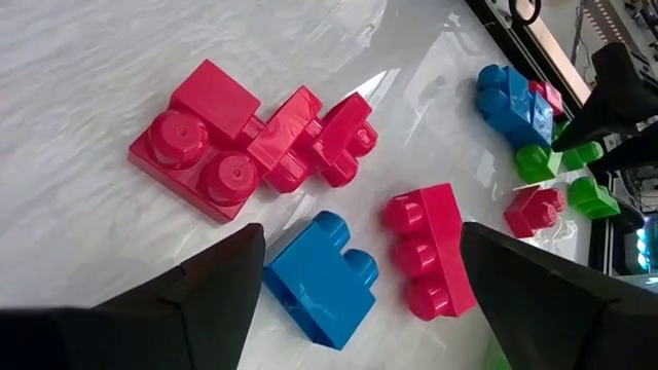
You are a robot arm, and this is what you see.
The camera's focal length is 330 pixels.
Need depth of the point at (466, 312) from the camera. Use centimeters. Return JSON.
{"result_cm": 28.7}

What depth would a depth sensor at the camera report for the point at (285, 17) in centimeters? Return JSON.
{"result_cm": 26.2}

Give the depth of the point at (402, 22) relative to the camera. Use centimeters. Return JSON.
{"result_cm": 34.4}

